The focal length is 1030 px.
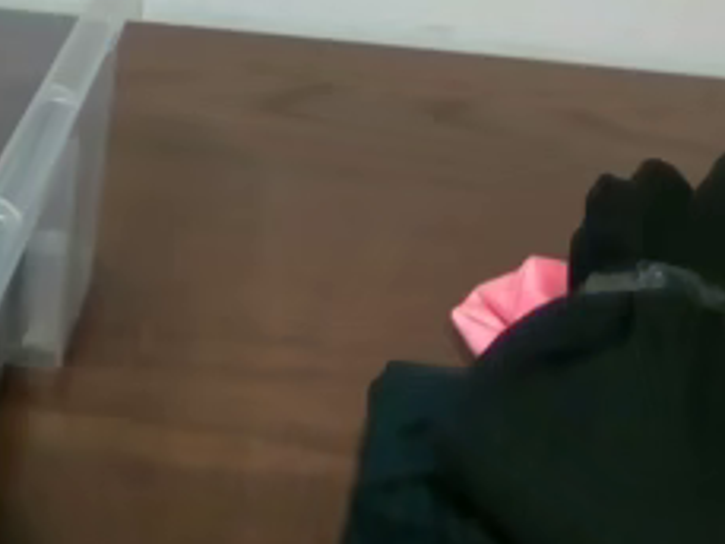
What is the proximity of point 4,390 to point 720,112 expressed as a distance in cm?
43.6

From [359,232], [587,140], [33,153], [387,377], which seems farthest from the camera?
[587,140]

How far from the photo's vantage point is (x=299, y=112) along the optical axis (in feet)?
1.751

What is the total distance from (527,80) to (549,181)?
11.7cm

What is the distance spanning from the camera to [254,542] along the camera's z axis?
0.310 m

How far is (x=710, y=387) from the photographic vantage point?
0.795 feet

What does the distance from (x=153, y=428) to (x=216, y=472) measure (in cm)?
2.7

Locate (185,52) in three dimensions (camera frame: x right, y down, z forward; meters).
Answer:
(-0.102, -0.126, 0.573)

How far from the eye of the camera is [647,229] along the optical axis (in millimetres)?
279

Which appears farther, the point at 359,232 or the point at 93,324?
the point at 359,232

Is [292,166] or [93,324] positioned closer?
[93,324]

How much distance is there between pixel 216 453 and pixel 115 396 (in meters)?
0.041

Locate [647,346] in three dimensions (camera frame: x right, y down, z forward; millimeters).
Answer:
(63, 16, 245)

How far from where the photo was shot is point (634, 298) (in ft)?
0.841

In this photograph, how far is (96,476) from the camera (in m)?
0.319

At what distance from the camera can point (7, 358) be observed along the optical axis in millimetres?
346

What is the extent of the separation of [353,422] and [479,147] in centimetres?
21.5

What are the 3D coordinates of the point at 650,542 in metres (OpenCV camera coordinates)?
(0.056, 0.053, 0.221)

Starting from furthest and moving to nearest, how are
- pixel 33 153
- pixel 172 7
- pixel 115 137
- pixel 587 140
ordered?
pixel 172 7, pixel 587 140, pixel 115 137, pixel 33 153

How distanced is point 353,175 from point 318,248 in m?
0.066

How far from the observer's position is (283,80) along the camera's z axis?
0.563 meters

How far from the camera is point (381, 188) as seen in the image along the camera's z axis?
0.483 meters

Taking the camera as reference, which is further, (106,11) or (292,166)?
(292,166)
